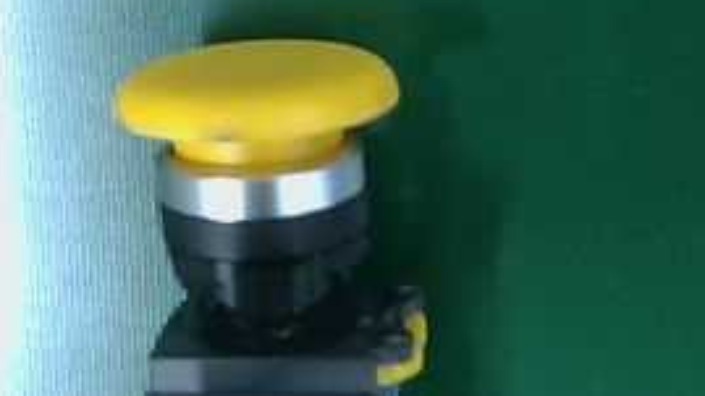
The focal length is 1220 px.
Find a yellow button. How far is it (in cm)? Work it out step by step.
Location: (266, 100)
Endpoints: (116, 103), (394, 103)
Span in pixels = 394 - 116 = 278 px
Physical span: about 3.8 cm
Distance from the camera = focal length * physical span / span in pixels = 1220 * 3.8 / 278 = 16.7 cm
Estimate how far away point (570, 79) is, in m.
0.18
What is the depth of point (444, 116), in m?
0.18
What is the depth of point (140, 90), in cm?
16.4
